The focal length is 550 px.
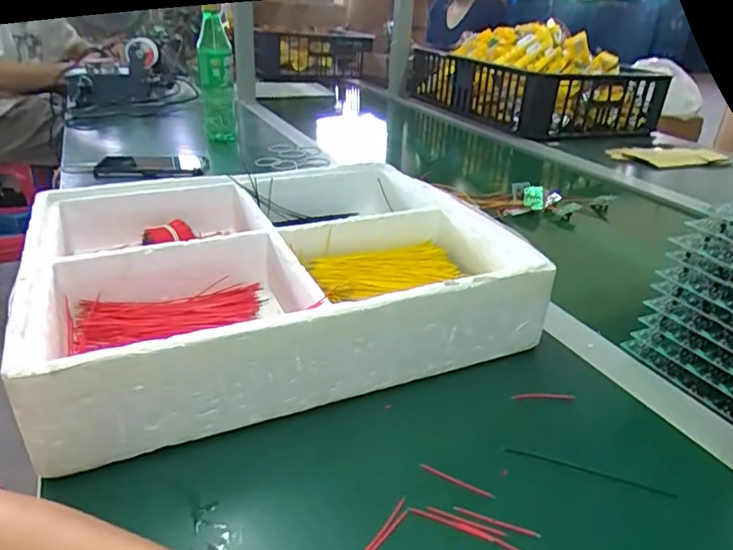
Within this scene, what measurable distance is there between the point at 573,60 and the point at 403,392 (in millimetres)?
1076

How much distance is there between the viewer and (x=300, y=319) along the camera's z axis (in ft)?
1.152

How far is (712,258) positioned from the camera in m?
0.402

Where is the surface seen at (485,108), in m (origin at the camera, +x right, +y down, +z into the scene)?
(0.273, -0.382, 1.264)

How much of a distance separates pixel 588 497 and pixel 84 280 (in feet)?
1.289

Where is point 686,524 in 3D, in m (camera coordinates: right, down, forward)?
(0.181, 0.141, 0.312)

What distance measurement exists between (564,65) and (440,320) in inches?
41.35

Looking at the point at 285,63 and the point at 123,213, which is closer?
the point at 123,213

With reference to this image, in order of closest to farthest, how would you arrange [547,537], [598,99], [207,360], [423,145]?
[547,537]
[207,360]
[598,99]
[423,145]

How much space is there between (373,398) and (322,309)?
0.284 feet

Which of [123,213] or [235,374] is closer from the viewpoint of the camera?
[235,374]

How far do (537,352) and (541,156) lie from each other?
2.653 ft

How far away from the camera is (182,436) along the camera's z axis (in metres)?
0.352

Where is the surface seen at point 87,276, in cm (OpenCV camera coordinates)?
(-22.2, 0.1, 43.7)

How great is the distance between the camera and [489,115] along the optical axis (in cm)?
125.2

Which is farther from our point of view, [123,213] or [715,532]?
[123,213]

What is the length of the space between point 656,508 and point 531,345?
6.26 inches

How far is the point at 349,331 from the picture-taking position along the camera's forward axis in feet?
1.201

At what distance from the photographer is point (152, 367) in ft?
1.045

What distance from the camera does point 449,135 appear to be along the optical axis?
141.1 cm

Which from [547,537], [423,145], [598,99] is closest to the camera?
[547,537]

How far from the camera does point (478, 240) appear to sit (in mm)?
498

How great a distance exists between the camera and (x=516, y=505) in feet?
1.049
